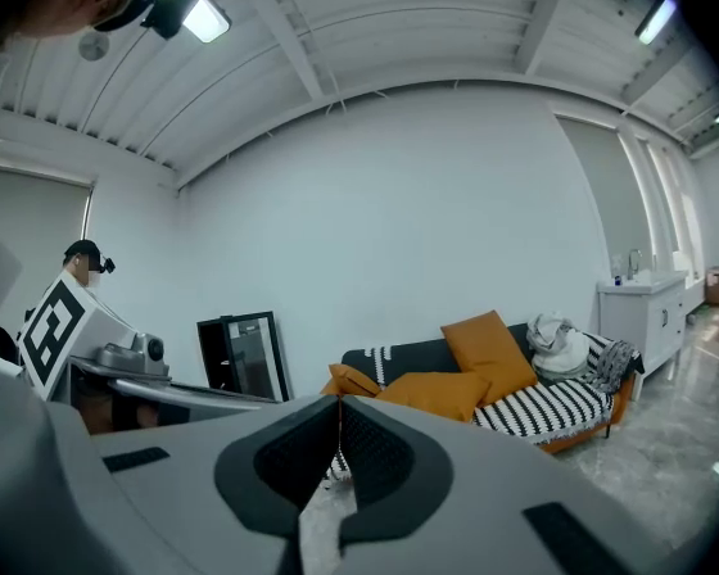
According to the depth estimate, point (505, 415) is 2.2 ft from the camera.
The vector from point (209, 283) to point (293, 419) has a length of 7.0 ft.
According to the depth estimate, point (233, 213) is 5.1 ft from the camera.
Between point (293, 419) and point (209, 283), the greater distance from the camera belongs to point (209, 283).
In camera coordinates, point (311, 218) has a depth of 4.7 ft.
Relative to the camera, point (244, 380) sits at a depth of 3.8 ft.
